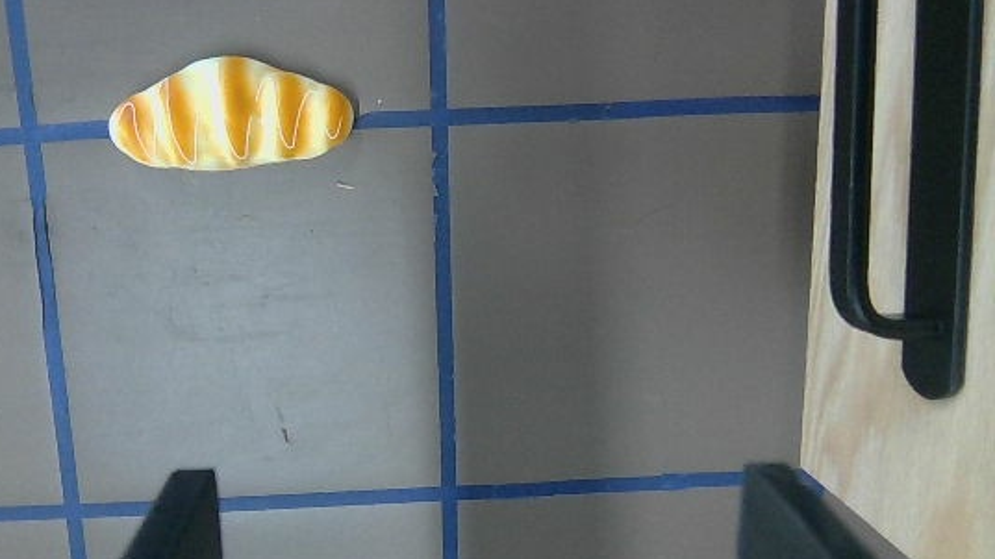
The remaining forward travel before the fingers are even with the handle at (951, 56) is 0.143m.
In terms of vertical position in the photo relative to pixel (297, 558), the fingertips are further up.
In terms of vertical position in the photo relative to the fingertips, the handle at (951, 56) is further up.
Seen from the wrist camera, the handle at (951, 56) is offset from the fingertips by 0.158m to the right.
